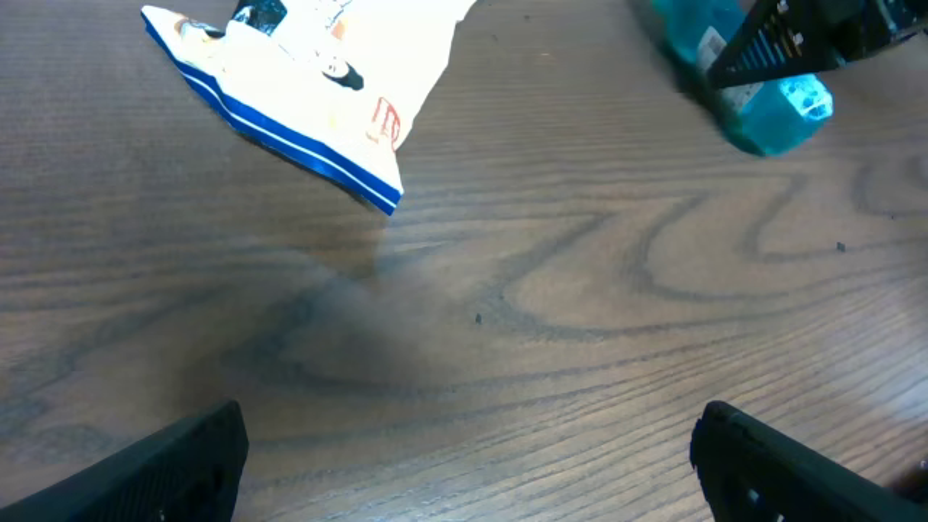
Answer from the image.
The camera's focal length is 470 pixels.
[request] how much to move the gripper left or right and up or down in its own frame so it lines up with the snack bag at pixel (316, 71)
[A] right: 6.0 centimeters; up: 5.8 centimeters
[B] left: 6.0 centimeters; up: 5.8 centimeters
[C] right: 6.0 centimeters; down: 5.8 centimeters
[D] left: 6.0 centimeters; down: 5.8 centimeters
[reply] [B] left: 6.0 centimeters; up: 5.8 centimeters
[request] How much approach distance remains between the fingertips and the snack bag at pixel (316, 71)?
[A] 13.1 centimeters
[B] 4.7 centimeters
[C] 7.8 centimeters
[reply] [A] 13.1 centimeters
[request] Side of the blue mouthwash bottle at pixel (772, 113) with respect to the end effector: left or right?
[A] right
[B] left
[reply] [A] right
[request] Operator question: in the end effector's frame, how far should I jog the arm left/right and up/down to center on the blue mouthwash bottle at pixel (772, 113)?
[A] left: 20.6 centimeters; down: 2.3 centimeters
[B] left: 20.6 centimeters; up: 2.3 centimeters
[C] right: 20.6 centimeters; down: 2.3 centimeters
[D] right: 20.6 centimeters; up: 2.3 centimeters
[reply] [D] right: 20.6 centimeters; up: 2.3 centimeters
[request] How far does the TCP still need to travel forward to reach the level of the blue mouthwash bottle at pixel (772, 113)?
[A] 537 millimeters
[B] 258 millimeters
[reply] [B] 258 millimeters
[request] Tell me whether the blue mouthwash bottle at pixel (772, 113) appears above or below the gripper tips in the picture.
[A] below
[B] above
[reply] [B] above
